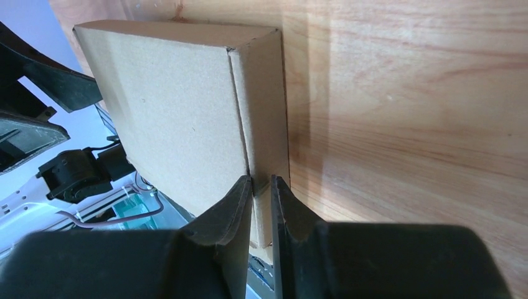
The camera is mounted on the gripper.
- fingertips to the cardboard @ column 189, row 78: 2.5 inches
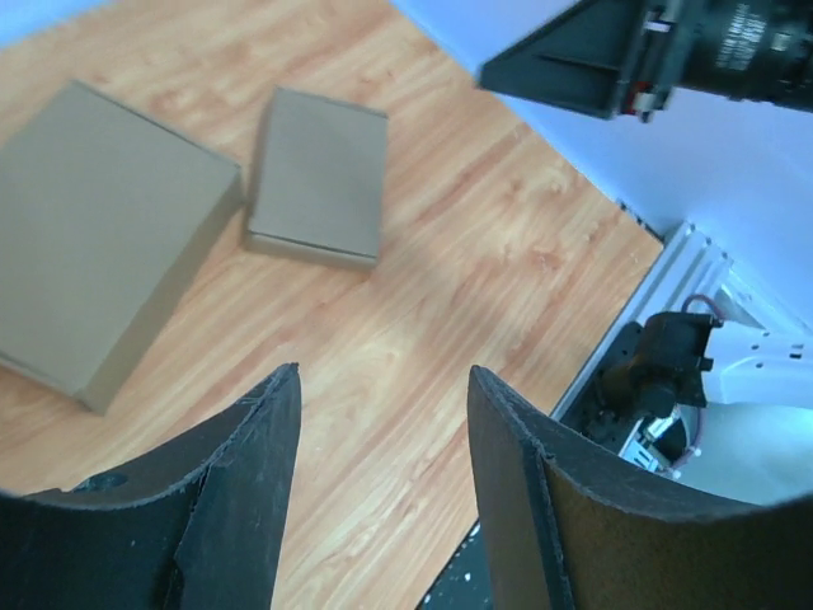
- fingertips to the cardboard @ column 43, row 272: 16.3 inches
